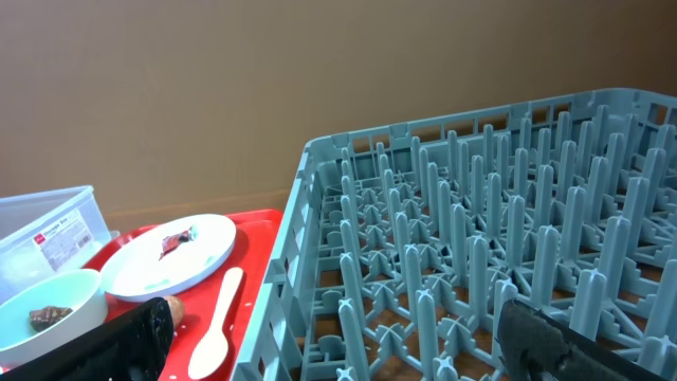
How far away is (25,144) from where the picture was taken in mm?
653

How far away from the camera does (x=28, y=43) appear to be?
0.573 metres

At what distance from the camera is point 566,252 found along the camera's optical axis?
12.96 inches

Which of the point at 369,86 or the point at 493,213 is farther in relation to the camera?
the point at 369,86

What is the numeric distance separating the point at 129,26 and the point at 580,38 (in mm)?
704

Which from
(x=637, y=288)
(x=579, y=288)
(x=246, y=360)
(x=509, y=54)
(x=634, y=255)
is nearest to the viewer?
(x=246, y=360)

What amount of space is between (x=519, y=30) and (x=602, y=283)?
17.25 inches

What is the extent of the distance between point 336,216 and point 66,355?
430 mm

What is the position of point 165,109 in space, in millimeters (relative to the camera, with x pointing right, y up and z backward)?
(-301, 142, -605)

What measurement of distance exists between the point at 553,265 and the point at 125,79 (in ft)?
2.198

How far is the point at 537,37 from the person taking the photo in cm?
51.6

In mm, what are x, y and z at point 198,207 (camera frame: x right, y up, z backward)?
(-260, -35, -651)

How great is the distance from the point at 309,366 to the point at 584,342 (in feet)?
0.812

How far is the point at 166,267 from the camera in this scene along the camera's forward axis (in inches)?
18.54

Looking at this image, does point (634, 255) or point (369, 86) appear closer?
point (634, 255)

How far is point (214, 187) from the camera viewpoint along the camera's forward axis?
0.665 metres

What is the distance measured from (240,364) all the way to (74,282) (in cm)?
33.7

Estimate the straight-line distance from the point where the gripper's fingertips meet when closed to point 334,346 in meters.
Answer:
0.218

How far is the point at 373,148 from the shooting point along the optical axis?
56.2cm

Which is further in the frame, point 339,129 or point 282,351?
point 339,129

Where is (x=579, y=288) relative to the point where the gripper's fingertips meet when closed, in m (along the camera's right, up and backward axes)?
(0.160, -0.030, -0.128)

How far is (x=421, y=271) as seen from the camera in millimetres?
364

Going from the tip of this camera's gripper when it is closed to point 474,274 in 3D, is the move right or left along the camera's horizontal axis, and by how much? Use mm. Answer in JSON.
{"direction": "right", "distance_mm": 116}

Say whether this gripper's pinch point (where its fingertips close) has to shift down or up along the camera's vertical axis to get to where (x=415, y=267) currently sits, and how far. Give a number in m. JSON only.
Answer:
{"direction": "down", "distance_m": 0.030}

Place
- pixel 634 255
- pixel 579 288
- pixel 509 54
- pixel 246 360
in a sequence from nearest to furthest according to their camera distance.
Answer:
pixel 246 360
pixel 579 288
pixel 634 255
pixel 509 54

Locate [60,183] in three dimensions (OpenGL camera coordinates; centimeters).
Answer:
(-55.5, 1.2, -68.8)

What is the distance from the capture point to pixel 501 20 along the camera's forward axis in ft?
1.673
